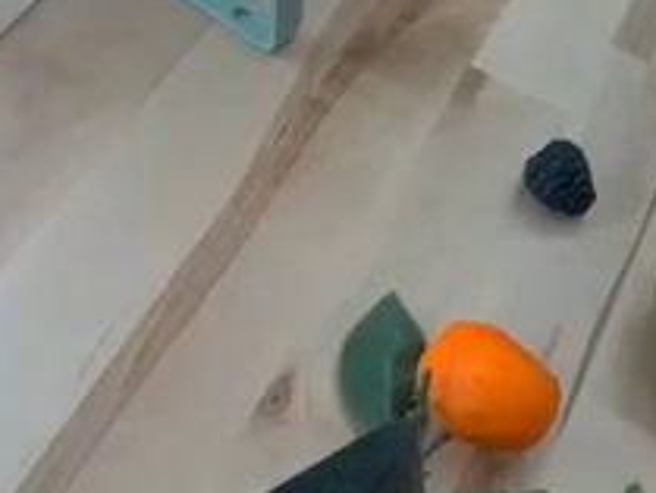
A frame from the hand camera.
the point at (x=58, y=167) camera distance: 0.36 m.
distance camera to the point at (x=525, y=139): 0.38 m.
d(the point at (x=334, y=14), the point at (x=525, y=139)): 0.09 m.
